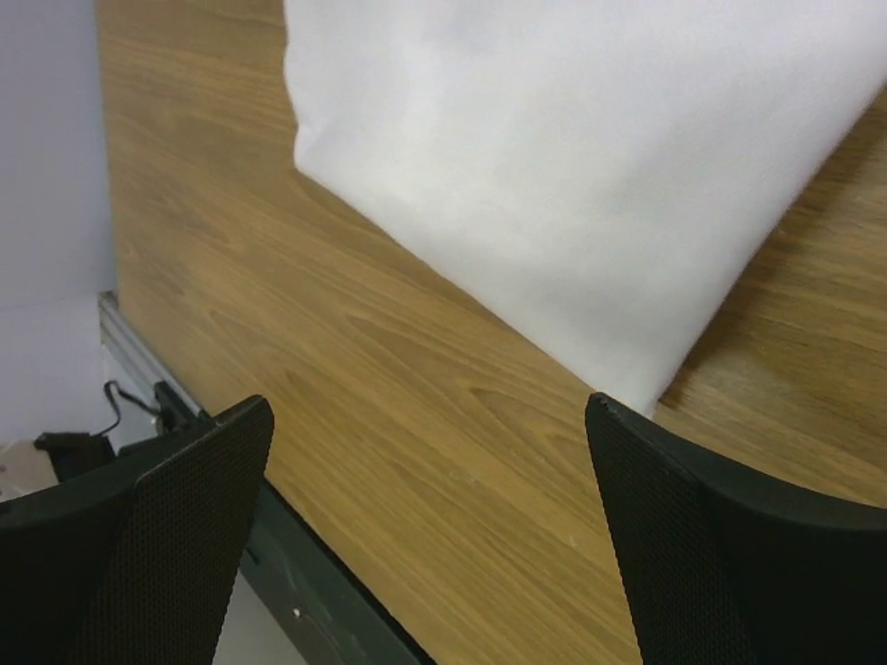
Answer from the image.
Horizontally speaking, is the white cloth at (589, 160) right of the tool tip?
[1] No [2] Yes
2
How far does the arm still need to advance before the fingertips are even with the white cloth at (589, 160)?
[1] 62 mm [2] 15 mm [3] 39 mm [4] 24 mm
1
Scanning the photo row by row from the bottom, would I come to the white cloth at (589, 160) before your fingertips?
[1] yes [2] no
2
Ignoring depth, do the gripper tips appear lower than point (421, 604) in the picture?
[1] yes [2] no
2
